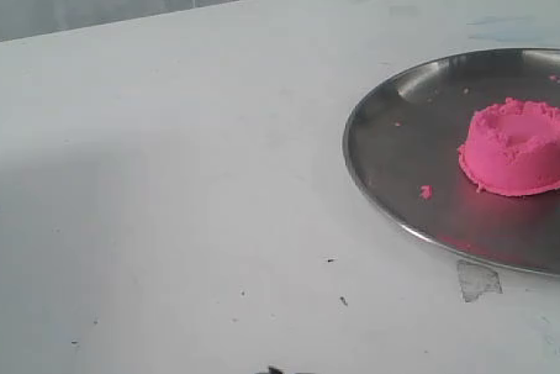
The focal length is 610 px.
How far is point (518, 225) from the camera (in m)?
0.354
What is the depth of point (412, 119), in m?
0.448
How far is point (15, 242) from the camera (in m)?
0.381
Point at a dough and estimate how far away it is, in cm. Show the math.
Pixel: (516, 147)
Edge pixels: (515, 197), (520, 101)
Span in pixels = √((520 − 515)² + (197 − 101)²) = 96 px
Actual span ≈ 6.1 cm
Distance = focal length × actual span / span in pixels = 610 × 6.1 / 96 = 38.8 cm
